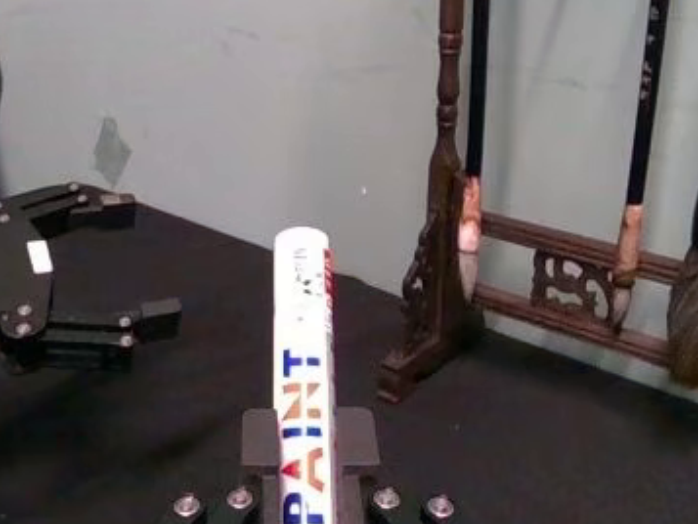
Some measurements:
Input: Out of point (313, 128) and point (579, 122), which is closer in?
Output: point (579, 122)
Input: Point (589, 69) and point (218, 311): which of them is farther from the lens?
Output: point (218, 311)
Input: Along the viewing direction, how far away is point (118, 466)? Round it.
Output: 41 cm
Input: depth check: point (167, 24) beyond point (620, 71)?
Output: yes
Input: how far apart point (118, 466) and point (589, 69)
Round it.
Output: 34 cm
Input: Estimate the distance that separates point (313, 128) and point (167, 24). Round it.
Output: 19 cm
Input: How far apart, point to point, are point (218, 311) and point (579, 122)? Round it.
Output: 28 cm
